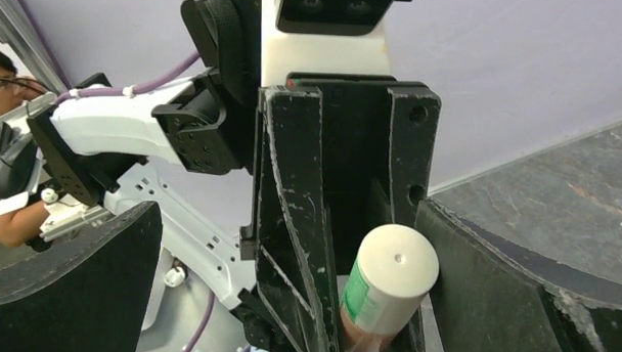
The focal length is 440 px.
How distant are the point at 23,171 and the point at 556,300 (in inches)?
28.19

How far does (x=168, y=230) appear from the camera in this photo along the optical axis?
0.49 m

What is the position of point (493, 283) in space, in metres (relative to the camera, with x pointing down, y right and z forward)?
(0.022, 0.038, 0.094)

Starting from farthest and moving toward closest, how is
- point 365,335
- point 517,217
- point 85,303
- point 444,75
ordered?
point 444,75 → point 517,217 → point 365,335 → point 85,303

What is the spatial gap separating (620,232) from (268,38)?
1.761 feet

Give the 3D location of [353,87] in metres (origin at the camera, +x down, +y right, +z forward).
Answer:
(-0.036, 0.017, 0.180)

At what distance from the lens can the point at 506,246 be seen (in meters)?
0.10

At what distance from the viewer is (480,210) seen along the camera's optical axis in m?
0.66

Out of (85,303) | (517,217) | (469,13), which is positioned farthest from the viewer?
(469,13)

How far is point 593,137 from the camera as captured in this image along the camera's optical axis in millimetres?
682

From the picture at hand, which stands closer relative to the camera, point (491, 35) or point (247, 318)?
point (247, 318)

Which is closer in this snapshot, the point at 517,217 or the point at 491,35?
the point at 517,217

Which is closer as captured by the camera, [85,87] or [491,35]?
[85,87]

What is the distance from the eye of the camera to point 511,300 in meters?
0.09

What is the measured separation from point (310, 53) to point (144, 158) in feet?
1.21

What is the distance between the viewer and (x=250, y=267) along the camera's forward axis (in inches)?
20.01

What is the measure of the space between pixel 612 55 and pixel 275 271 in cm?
74.0

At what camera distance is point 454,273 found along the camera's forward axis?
0.382 ft

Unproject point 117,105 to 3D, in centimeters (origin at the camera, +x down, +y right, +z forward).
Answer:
(-6.1, -16.8, 37.3)

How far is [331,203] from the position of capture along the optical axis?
0.20m

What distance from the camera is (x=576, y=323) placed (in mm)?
68

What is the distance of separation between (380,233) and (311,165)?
0.157 feet

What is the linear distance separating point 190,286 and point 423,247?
2.509ft
